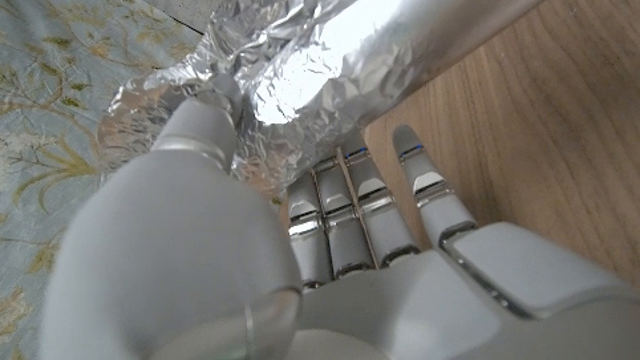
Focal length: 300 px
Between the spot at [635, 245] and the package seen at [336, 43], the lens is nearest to the package seen at [336, 43].
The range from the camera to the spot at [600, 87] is 0.17 meters.
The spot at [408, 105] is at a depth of 0.36 meters.
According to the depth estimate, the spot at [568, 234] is 0.15 meters from the camera.
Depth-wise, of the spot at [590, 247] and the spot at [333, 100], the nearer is the spot at [333, 100].
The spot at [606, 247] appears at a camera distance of 0.14 meters.
